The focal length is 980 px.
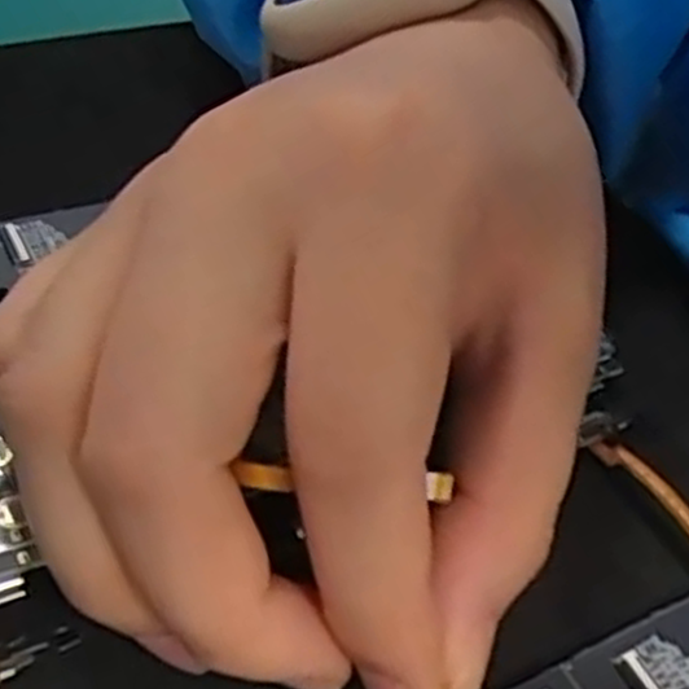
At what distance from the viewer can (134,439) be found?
11.5 cm

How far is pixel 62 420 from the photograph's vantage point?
0.396 feet

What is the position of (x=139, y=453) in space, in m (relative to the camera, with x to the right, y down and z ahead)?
(-0.024, 0.013, 0.115)

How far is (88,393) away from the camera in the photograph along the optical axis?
12.1 centimetres

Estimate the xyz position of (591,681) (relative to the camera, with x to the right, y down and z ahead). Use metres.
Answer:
(0.035, 0.048, 0.152)

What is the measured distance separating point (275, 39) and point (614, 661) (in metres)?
0.126

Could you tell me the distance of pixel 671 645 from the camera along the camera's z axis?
0.158 m

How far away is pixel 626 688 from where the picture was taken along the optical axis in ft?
0.500

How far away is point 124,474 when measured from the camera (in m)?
0.116

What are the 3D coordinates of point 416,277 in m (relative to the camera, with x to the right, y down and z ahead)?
(0.009, -0.008, 0.123)

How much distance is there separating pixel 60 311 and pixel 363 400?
4.3 centimetres

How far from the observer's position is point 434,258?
4.84 inches

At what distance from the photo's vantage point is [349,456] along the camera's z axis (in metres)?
0.121

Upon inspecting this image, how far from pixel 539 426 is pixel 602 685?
0.127 feet

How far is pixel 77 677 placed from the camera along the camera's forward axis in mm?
139
